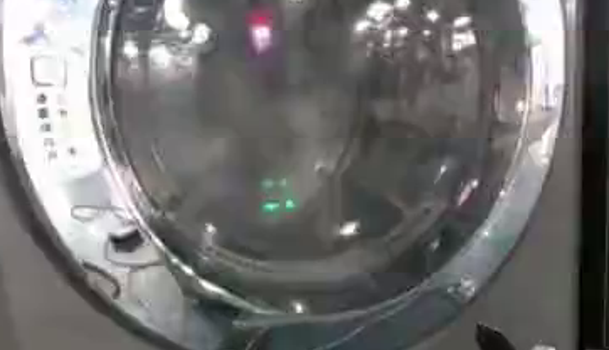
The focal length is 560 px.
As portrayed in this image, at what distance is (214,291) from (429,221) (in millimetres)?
248

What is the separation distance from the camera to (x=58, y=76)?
0.456 m

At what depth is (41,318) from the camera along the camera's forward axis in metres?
0.494

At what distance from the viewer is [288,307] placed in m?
0.550

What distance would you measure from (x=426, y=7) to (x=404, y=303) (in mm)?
307

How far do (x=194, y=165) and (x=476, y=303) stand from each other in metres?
0.366

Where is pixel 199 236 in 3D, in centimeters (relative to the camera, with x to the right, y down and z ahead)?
(-10.0, 6.0, 54.2)

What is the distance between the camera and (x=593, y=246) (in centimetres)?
74.8

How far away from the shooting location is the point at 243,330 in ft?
1.720

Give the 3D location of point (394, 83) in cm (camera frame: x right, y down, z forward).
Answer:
(9.5, -9.5, 58.2)

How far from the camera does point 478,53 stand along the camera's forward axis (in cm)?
58.3

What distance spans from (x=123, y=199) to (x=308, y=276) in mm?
204

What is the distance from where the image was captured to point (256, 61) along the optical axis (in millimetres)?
542

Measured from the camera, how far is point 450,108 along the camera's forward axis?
0.596 meters

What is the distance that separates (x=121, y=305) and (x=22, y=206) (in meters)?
0.116

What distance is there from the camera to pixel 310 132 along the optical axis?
574mm

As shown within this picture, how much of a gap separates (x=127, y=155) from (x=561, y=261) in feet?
1.745

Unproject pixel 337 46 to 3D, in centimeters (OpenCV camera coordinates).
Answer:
(3.4, -12.7, 56.2)
